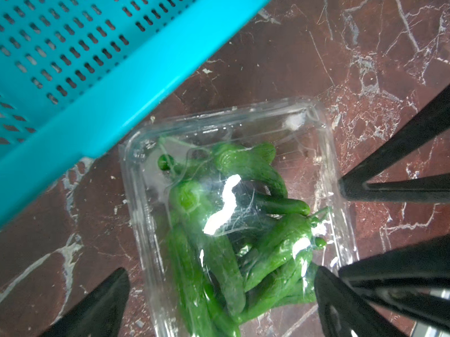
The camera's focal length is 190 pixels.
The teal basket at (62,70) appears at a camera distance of 14.9 cm.
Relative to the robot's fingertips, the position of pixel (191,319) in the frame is lower.
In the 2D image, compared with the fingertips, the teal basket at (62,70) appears higher.
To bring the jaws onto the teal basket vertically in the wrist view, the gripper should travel 8.5 cm up.
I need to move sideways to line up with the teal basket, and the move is 12.5 cm to the left.
